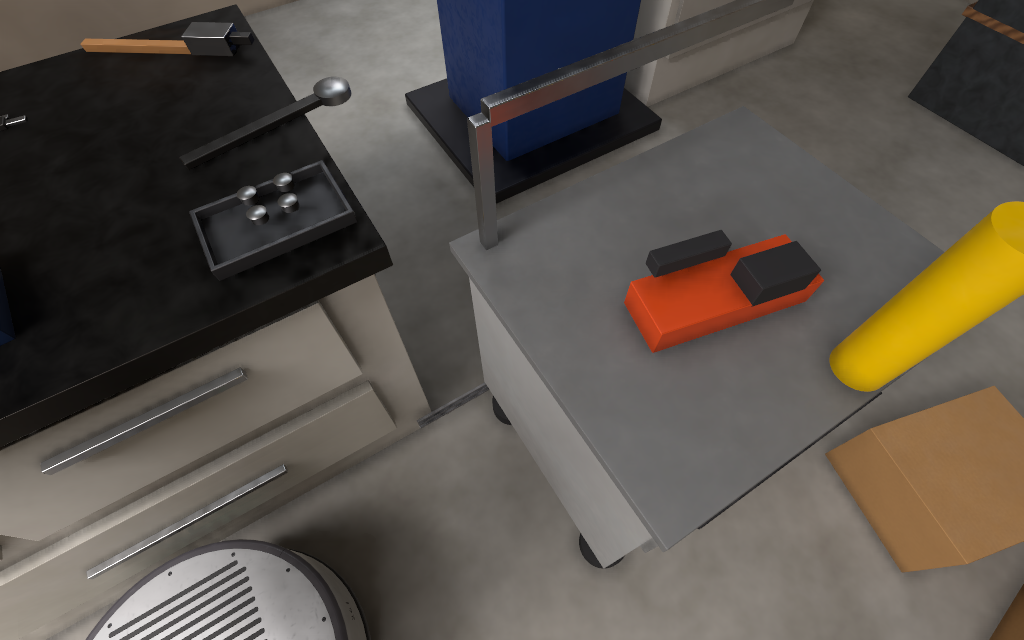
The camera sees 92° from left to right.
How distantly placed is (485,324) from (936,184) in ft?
6.734

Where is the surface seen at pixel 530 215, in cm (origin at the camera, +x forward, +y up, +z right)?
(91.8, 19.3, 3.4)

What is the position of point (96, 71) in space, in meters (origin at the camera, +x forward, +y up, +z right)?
(1.028, 0.514, -0.859)

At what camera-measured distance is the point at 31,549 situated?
927 millimetres

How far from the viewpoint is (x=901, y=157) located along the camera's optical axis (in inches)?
80.97

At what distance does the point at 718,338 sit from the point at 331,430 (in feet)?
2.799

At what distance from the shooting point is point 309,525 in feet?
4.411

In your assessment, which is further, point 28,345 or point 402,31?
point 402,31

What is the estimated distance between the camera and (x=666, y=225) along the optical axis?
901 mm

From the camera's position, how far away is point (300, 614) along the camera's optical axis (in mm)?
1022

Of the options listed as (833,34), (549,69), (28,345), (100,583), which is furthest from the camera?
(833,34)

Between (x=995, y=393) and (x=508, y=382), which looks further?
(x=995, y=393)

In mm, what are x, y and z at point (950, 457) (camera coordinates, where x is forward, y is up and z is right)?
(1198, -331, 1056)

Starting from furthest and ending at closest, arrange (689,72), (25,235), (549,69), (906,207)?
(689,72) > (906,207) > (549,69) > (25,235)

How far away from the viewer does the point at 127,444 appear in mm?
813

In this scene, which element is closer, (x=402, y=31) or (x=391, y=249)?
(x=391, y=249)

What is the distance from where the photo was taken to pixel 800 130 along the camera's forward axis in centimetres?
215.2

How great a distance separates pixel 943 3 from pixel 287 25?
3513 millimetres

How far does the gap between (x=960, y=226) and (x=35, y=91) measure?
2.771 metres

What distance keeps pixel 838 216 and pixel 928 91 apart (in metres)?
1.947

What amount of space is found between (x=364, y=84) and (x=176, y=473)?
1.980 m

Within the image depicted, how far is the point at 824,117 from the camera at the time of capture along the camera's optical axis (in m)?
2.195

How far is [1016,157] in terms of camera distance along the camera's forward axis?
2.024 metres
